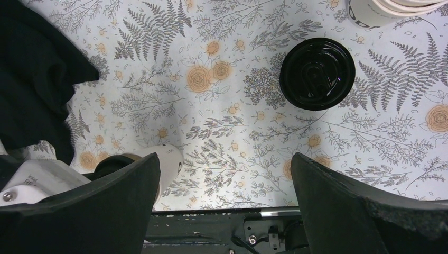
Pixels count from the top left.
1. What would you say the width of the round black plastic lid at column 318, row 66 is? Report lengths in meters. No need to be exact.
0.09
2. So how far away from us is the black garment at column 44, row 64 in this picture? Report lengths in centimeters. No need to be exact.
39
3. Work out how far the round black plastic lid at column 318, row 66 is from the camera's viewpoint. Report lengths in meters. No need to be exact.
0.29
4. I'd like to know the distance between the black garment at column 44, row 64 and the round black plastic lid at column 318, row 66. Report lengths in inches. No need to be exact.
17
